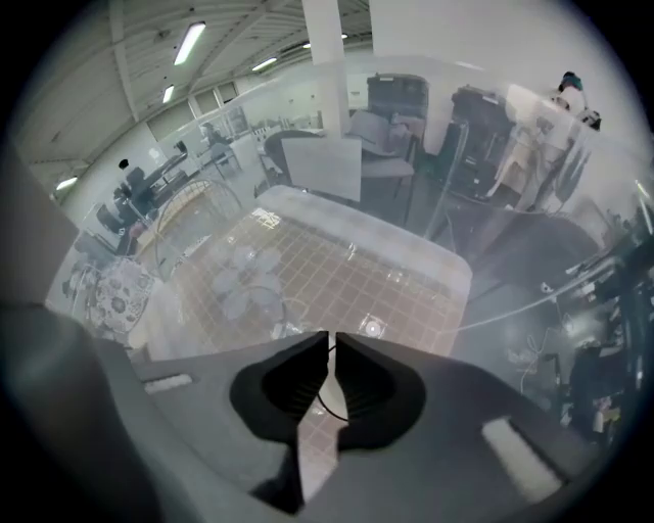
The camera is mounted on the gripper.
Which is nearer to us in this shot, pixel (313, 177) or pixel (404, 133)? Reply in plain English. Closer: pixel (404, 133)
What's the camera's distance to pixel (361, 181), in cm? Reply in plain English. Looks like 20.7 cm.
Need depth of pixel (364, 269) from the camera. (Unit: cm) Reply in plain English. Its depth is about 29.4 cm.
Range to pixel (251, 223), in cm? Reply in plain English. 41.4 cm, roughly.
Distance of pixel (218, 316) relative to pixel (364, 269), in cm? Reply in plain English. I get 31.5 cm.
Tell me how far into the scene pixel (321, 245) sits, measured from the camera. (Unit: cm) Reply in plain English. Its depth is about 33.7 cm.
